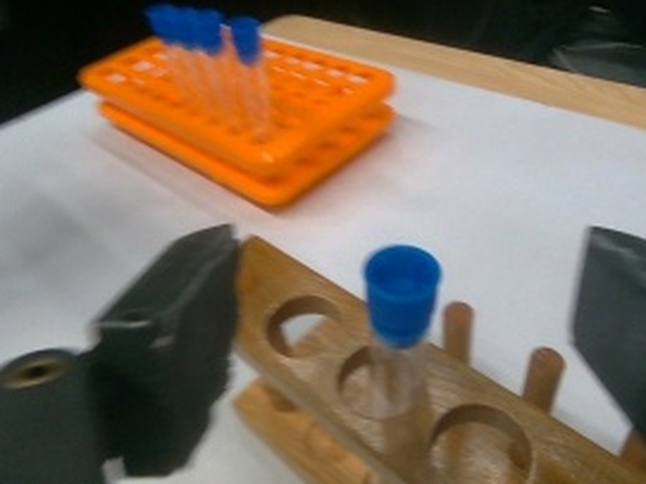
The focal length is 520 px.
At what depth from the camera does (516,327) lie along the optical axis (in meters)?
0.239

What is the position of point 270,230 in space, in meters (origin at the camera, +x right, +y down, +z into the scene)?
(-0.032, -0.007, 0.322)

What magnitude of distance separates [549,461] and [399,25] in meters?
1.651

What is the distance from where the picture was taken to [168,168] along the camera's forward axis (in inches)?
15.50

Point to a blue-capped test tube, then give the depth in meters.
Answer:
(399, 330), 0.110 meters

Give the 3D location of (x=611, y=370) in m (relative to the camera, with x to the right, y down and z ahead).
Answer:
(0.048, 0.021, 0.084)

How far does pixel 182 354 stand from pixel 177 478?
0.554 ft

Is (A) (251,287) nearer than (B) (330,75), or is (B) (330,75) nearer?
(A) (251,287)

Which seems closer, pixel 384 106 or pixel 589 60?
pixel 384 106

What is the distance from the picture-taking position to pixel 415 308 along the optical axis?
10.4cm

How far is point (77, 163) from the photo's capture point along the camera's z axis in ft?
1.380

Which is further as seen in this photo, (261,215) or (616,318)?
(261,215)

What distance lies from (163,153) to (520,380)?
1.021 feet

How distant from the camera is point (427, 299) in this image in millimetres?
103

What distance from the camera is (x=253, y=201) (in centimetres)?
34.6

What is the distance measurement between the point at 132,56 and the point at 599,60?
1694mm

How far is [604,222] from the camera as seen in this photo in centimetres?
27.9

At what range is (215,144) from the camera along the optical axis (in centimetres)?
32.4
